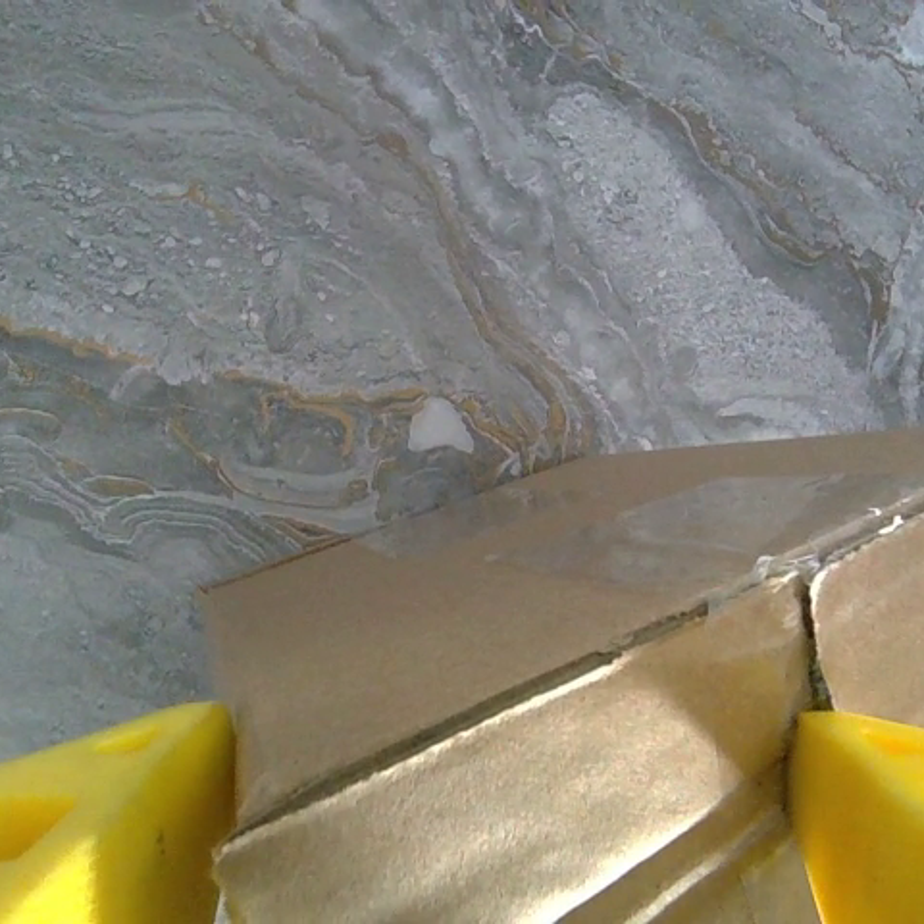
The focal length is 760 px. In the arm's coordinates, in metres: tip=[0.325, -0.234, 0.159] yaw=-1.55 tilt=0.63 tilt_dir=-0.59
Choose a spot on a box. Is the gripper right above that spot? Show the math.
Box: at (516, 703)
Where the gripper would land: (509, 747)
Offset right in the image ~ -0.006 m
Offset up in the image ~ 0.009 m
Image right, in the arm's axes = (cos(yaw), sin(yaw)) = (cos(-1.55), sin(-1.55)) = (0.021, -1.000)
Image up, in the arm's axes = (-sin(yaw), cos(yaw)) = (1.000, 0.021)
Move = offset right * image right + offset up * image up = -0.006 * (0.021, -1.000) + 0.009 * (1.000, 0.021) = (0.009, 0.006) m
Target = tip + move = (0.325, -0.234) + (0.009, 0.006) = (0.334, -0.228) m
Length of the move = sqrt(0.009**2 + 0.006**2) = 0.011 m
Lined up (within 0.02 m)? 0.011 < 0.02, so yes
